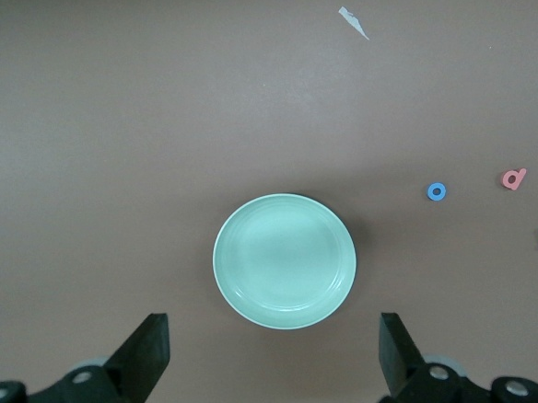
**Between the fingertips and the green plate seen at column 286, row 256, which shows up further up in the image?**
The green plate seen at column 286, row 256

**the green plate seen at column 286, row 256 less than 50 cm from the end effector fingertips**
Yes

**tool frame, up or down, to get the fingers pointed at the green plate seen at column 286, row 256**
Down

